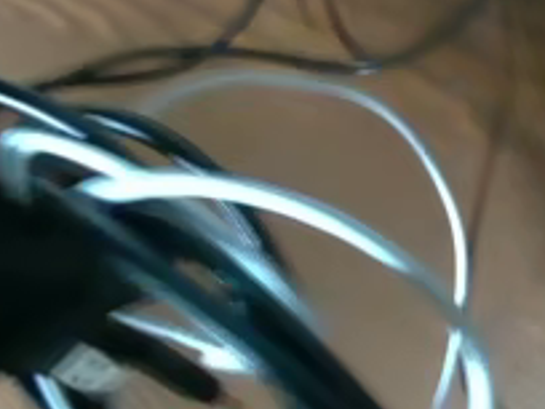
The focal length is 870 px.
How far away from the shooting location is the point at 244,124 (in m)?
0.392

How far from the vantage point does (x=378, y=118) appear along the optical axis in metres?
0.331

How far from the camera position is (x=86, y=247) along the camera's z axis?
6.80 inches

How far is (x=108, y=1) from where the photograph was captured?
495 millimetres

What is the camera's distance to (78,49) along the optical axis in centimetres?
51.5

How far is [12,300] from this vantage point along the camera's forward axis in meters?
0.167

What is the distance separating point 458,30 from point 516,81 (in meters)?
0.033

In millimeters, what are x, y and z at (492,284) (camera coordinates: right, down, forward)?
(74, 27, 284)

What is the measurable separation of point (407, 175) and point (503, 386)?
3.35 inches

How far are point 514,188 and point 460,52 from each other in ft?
0.178

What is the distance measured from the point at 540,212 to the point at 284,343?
0.482ft

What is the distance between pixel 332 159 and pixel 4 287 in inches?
7.90

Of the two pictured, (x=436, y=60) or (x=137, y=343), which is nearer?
(x=137, y=343)

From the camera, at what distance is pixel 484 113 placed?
29.4 centimetres

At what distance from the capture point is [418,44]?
1.050 ft

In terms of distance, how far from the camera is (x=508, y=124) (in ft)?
0.937

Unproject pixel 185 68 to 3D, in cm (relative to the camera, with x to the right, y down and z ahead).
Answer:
(-4.1, -6.5, 43.1)

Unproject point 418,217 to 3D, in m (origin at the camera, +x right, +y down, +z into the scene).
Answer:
(0.053, 0.005, 0.312)

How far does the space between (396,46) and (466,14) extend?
1.26 inches
